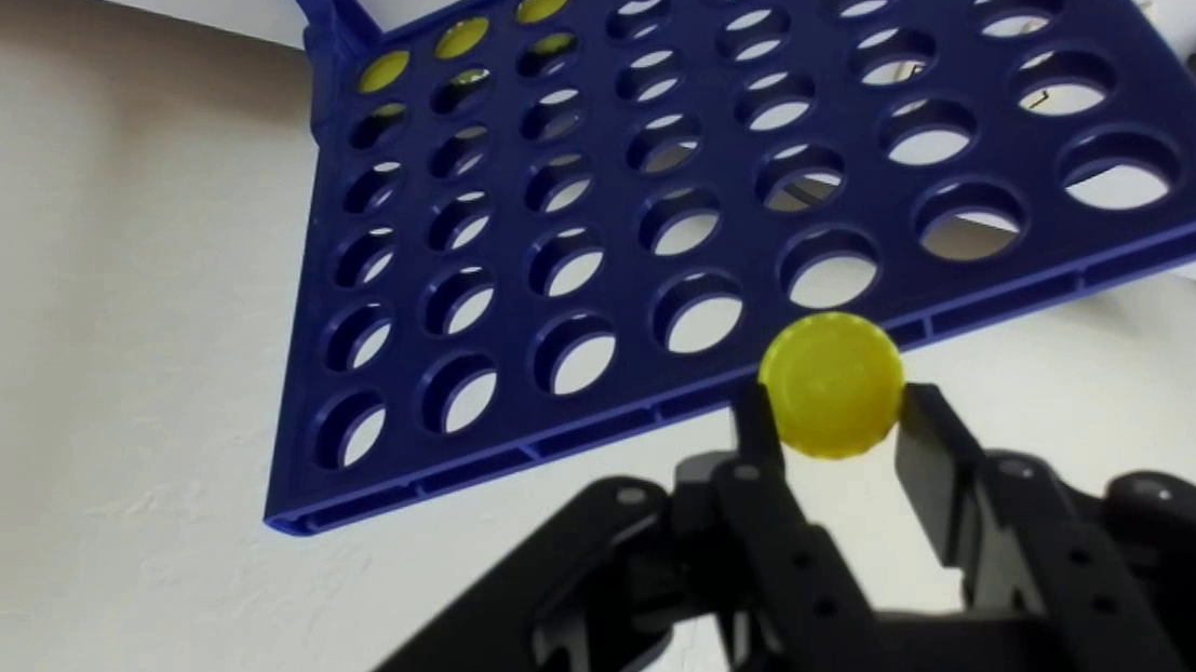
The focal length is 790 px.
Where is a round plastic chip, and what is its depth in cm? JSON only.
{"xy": [833, 364], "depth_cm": 16.8}
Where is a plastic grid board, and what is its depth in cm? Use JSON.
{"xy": [1083, 249], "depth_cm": 17.0}
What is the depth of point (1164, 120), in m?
0.18
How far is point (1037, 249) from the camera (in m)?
0.17
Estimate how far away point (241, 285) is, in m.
0.35
